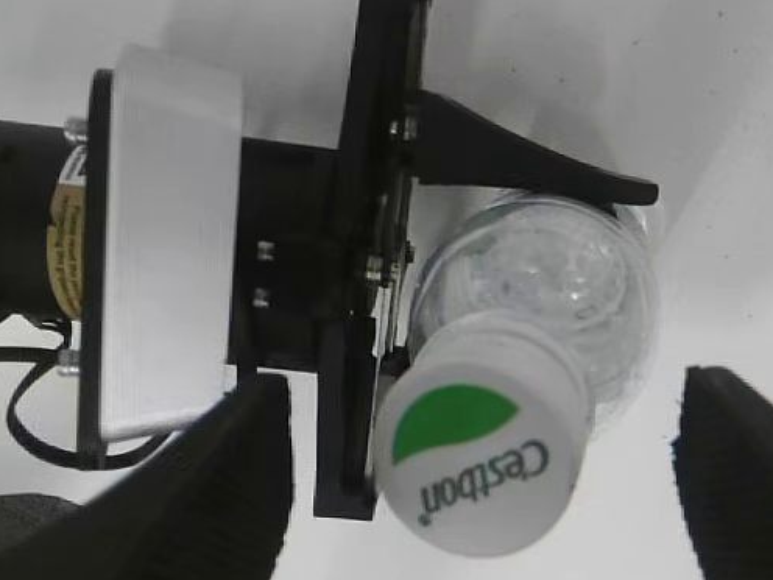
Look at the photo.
- What's the grasp width for the white cap? (Unit: inches)
- approximately 1.1 inches
